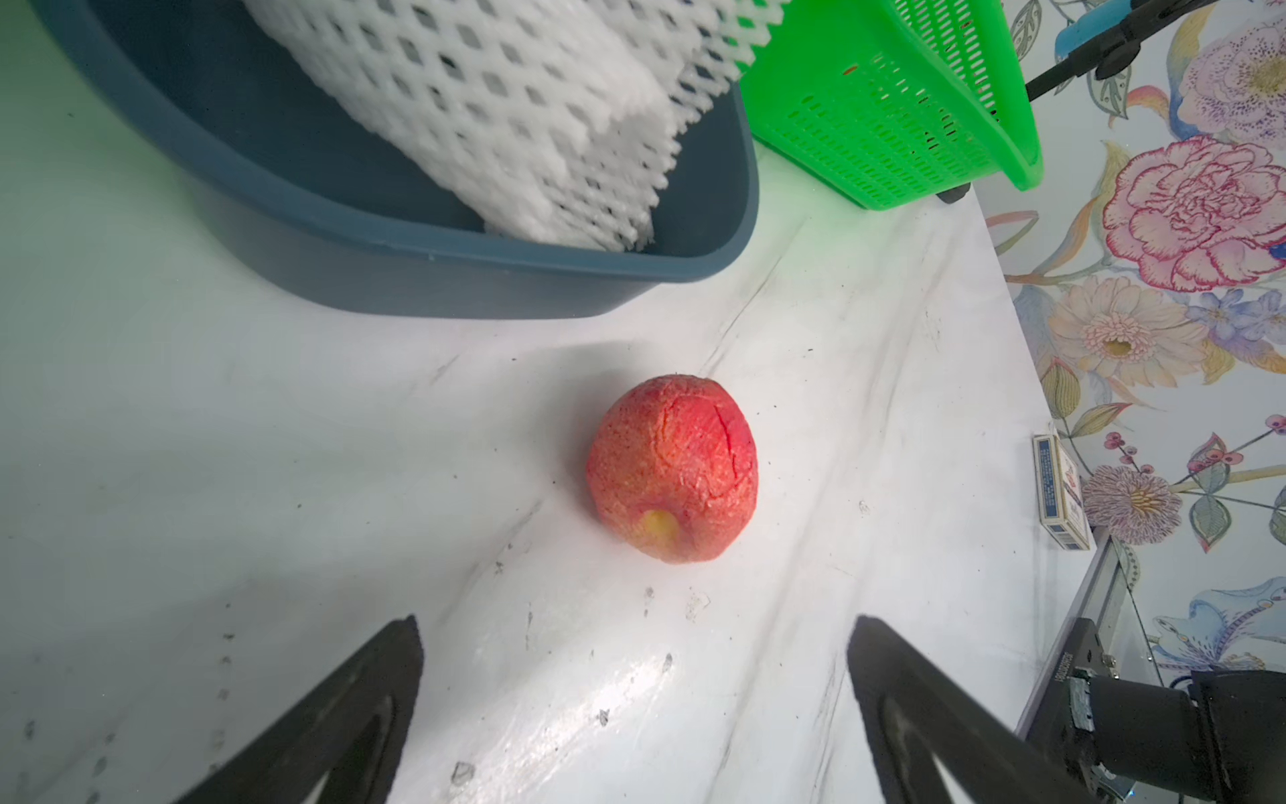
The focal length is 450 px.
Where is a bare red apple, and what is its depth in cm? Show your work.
Location: (670, 469)
Opposite edges: (667, 375), (676, 563)
Apparent size = √((676 − 667)² + (563 − 375)²) = 188 px
True size ≈ 5.2 cm
Distance = focal length × true size / apparent size = 450 × 5.2 / 188 = 12.4 cm
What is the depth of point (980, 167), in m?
0.284
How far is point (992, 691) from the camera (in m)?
0.304
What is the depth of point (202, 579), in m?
0.102
